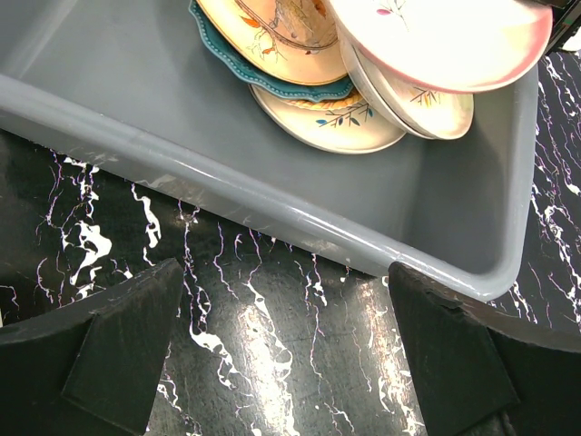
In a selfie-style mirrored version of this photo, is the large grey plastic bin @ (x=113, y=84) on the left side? No.
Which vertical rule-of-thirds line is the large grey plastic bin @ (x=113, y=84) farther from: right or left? Right.
